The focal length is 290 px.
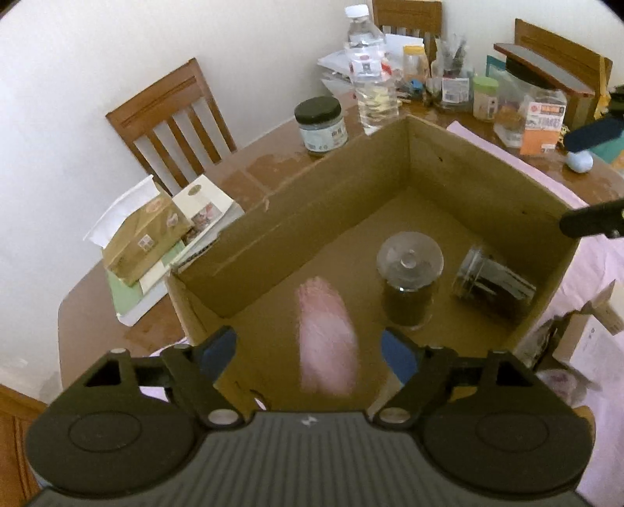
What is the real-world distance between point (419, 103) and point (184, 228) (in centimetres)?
48.2

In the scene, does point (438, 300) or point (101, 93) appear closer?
point (438, 300)

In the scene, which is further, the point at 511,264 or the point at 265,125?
the point at 265,125

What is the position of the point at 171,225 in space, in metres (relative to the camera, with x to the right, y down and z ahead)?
(-0.186, -0.050, 0.362)

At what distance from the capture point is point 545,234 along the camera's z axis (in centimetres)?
20.1

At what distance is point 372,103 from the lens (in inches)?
15.27

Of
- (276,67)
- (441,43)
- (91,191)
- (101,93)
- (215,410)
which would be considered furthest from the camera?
(276,67)

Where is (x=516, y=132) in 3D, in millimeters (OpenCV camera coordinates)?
(309, -194, 319)

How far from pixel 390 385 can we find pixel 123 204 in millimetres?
389

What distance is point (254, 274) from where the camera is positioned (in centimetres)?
29.7

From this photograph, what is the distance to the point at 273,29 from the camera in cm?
90.7

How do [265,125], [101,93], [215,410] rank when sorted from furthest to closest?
[265,125]
[101,93]
[215,410]

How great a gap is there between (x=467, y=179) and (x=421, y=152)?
6.5 centimetres

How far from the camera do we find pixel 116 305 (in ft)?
1.139

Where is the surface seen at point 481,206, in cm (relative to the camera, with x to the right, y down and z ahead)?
(18.1, -5.8, 26.3)

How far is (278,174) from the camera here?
0.452 metres

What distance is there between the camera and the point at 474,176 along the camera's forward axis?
9.73 inches

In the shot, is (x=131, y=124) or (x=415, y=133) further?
(x=131, y=124)

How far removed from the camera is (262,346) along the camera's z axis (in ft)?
0.942

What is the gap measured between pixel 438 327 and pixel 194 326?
21.5 cm

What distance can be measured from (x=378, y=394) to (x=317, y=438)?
0.677 feet

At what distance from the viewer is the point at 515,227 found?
23.4 cm

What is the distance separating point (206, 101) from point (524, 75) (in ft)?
3.328
